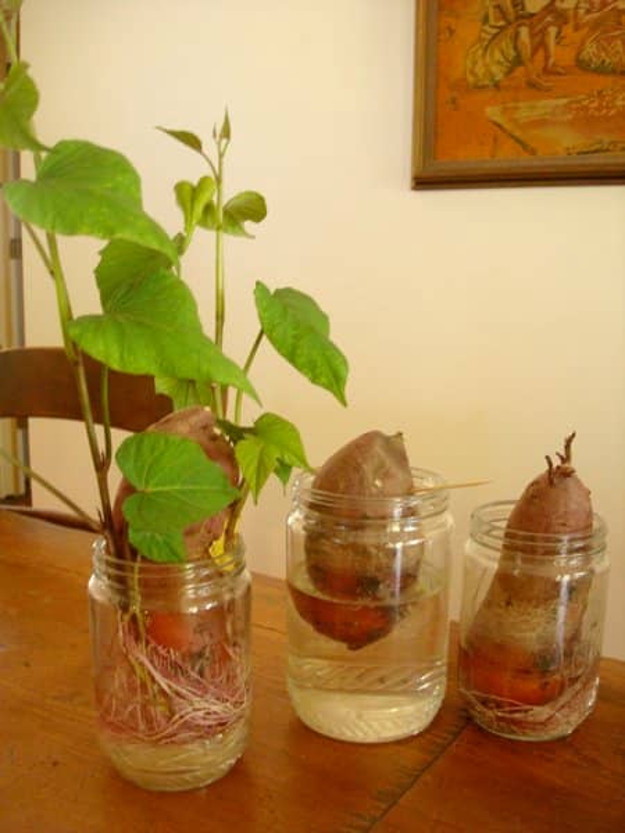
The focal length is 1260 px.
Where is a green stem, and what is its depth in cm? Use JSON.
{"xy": [81, 383], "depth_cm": 60.3}
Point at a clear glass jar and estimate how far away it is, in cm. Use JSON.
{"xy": [368, 608], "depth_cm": 67.7}
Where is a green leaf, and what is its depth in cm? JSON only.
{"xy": [152, 326], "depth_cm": 57.9}
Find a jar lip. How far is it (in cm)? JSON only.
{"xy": [375, 504], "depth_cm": 67.9}
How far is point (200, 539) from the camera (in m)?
0.638
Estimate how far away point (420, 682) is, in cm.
70.8
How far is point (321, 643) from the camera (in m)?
0.704
